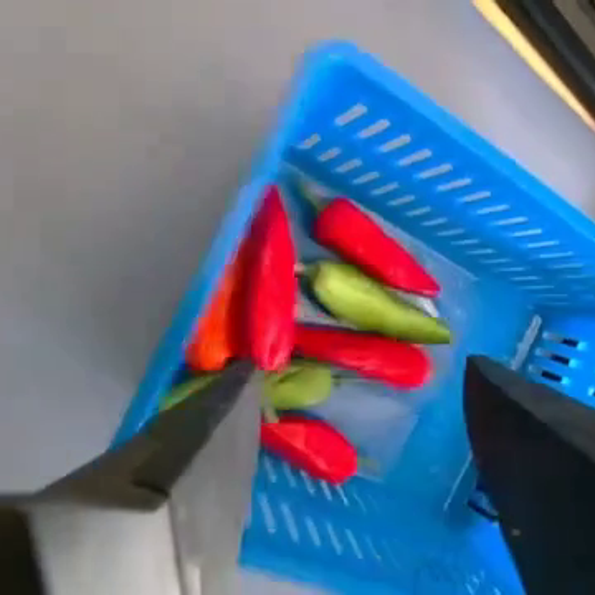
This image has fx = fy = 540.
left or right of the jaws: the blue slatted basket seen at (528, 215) right
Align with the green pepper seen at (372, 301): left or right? right
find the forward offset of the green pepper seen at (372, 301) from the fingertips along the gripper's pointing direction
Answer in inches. 2.5
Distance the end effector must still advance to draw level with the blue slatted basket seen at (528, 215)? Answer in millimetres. 48
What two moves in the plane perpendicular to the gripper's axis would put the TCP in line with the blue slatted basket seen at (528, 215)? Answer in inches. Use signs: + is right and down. (2.0, -1.0)
